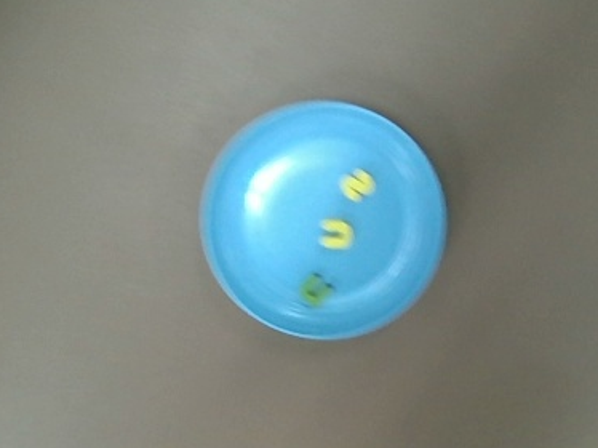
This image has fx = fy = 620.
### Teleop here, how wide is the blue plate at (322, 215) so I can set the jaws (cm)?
It measures about 19.9 centimeters.

